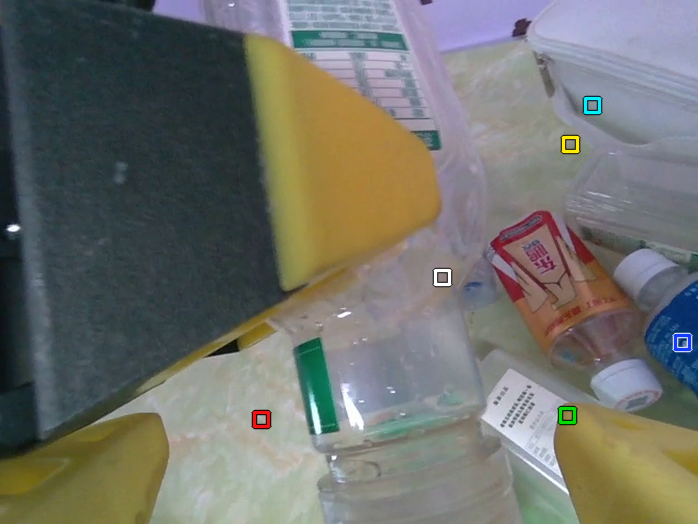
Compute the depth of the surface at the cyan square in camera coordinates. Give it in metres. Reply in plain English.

Around 0.322 meters.

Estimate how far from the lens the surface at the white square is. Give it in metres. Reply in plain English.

It's 0.088 meters away.

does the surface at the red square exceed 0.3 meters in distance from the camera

yep

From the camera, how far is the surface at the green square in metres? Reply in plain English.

That's 0.087 meters.

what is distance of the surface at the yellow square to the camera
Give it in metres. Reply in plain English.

0.384 meters, roughly.

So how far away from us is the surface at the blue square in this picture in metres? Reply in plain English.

Depth: 0.204 meters.

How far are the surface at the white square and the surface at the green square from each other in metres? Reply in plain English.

It comes to 0.039 meters.

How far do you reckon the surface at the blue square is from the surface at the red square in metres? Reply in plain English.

Roughly 0.340 meters.

